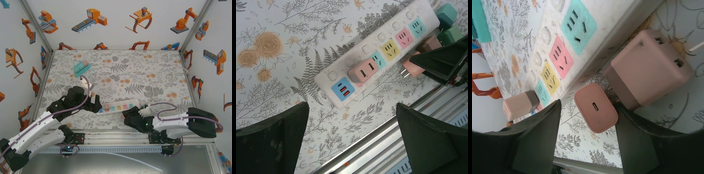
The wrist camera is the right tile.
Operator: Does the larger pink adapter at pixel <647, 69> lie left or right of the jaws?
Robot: right
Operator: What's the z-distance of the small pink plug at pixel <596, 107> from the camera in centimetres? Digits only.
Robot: 12.2
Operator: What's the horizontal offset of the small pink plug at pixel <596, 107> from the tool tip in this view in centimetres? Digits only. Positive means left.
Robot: -0.8
